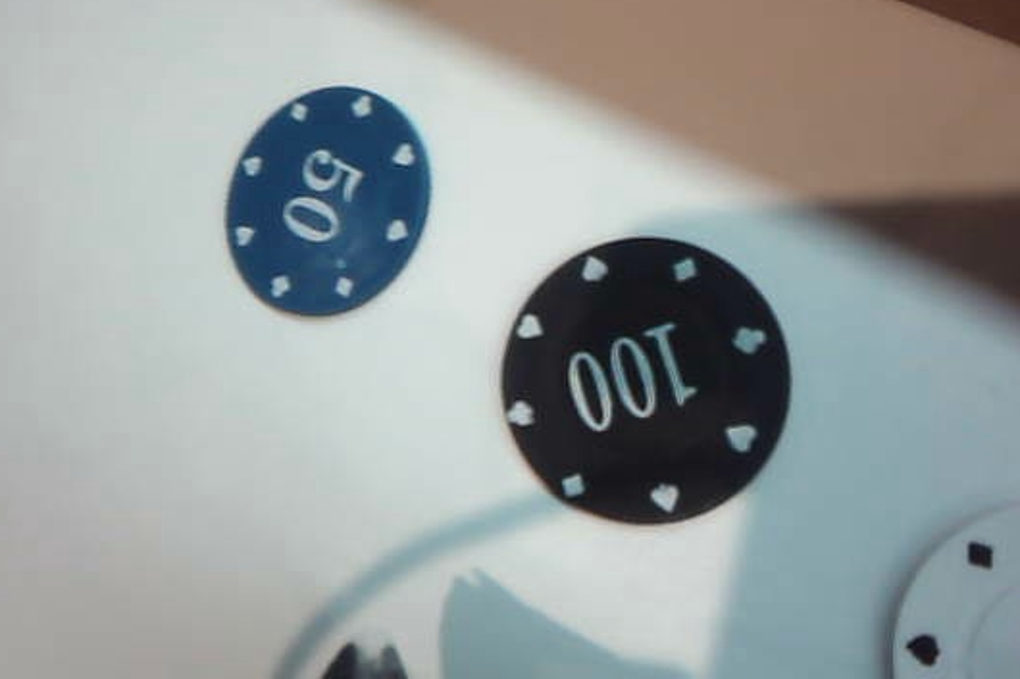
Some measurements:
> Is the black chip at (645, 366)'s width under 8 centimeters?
Yes
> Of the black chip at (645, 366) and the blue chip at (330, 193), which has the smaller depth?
The black chip
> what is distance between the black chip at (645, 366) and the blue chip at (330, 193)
6.0 centimeters
